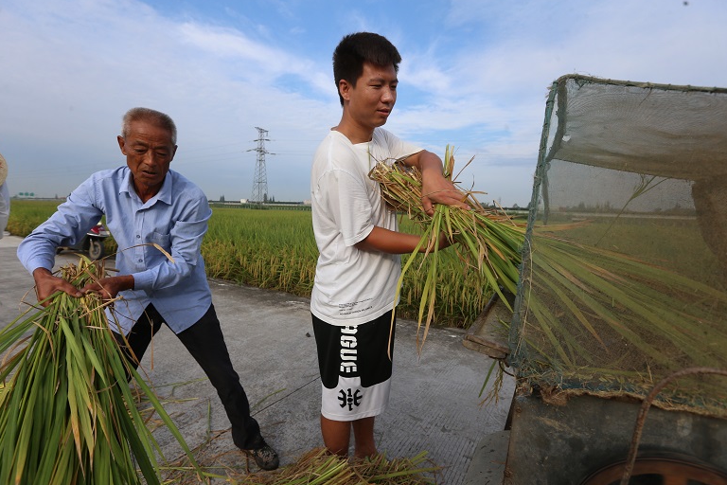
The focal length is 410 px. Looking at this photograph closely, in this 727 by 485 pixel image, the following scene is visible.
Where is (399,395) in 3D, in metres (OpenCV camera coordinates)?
(0.23, 0.98, 2.61)

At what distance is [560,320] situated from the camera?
100 centimetres

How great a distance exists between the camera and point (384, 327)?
157cm

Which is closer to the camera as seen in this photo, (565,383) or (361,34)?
(565,383)

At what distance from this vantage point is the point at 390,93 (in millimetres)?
1358

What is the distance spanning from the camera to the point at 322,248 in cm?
152

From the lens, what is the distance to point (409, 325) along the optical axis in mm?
3856

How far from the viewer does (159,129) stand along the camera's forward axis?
63.4 inches

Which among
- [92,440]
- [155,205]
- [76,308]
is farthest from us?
[155,205]

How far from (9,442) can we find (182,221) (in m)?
0.99

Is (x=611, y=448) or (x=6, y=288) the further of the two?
(x=6, y=288)

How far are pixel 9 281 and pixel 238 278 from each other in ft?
9.52

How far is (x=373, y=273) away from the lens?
58.9 inches

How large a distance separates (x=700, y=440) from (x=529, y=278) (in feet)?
1.56

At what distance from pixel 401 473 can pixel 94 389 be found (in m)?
1.10

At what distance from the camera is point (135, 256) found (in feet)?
5.96

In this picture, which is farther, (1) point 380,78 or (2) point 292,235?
(2) point 292,235

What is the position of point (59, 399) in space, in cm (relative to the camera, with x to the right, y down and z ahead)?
(-85, 44, 115)

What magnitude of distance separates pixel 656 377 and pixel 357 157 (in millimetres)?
1027

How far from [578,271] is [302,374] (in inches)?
89.5

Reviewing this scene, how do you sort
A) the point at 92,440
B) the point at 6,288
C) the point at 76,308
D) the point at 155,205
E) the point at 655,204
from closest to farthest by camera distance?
1. the point at 655,204
2. the point at 92,440
3. the point at 76,308
4. the point at 155,205
5. the point at 6,288

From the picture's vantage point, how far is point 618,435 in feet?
3.08

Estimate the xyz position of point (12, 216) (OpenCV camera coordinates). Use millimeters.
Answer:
(-11424, -851, 13470)
